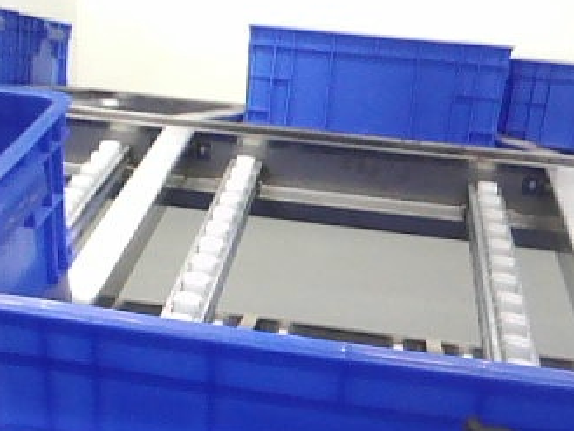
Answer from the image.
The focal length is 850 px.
Let me know the depth of the surface at (297, 199). Report lengths in cm. No need to be exact. Just the number.
Answer: 108
From the camera's point of view, how much farther is the surface at (253, 185) than the surface at (513, 376) (cm)? No need to be exact. Just the number.
Answer: 61
Work out how far the surface at (529, 68) is from the camera's viewpoint. Report lengths in cm. No need to be exact. Just the number.
Answer: 160
Which has the larger distance to the camera, the surface at (538, 217) or the surface at (58, 53)?
Answer: surface at (58, 53)
the camera and the surface at (51, 53) less than 100 cm apart? (yes/no)
Answer: no
Not the pixel distance, the real one: how far is the surface at (297, 199) from the surface at (51, 53) (cm)? No need to be exact. Just the number.
Answer: 94
how far is it the surface at (513, 376) to the surface at (529, 68)
Report lengths in cm. No need to be exact. Just the number.
Answer: 127
